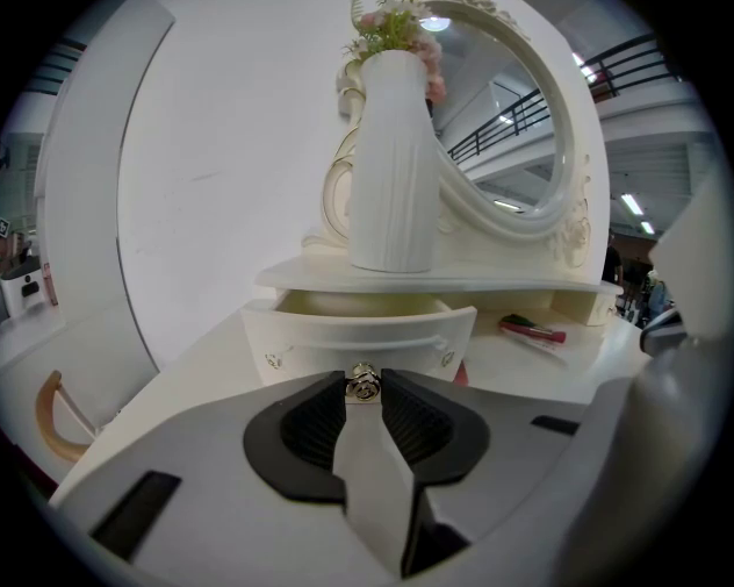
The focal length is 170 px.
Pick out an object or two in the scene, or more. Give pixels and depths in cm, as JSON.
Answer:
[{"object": "drawer", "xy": [360, 335], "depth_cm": 10.5}, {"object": "shelf", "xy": [458, 277], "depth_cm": 14.7}]

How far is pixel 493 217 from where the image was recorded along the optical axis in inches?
9.19

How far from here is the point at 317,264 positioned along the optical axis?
0.19 meters

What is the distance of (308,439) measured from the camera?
0.201 feet

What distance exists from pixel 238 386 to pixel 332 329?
0.12 metres

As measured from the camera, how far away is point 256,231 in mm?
262

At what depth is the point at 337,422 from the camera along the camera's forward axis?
0.288ft

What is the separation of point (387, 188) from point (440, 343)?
0.417ft

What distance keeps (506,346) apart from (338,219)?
0.29 metres

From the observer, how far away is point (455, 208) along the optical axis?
236 millimetres

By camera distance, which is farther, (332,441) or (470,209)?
(470,209)

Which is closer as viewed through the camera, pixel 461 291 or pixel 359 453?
pixel 359 453

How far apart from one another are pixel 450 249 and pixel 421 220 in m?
0.15

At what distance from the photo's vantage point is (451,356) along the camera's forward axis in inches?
4.84

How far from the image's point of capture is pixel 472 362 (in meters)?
0.17

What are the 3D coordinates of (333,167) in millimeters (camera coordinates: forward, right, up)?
(214, -47, 178)

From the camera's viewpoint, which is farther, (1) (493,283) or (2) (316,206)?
(2) (316,206)

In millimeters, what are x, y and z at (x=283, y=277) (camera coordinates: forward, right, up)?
(140, -71, 14)
